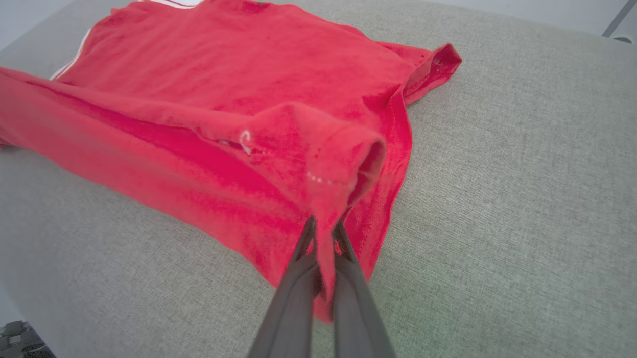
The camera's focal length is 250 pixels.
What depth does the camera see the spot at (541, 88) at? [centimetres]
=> 19.9
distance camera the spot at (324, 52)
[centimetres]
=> 22.2
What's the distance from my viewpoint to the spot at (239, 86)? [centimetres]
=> 22.0
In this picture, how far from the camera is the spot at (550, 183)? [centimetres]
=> 15.4
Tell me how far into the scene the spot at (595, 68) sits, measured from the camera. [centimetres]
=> 21.4
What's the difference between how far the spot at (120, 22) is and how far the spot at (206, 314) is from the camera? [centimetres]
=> 17.0
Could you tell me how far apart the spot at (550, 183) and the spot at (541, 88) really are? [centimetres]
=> 9.2
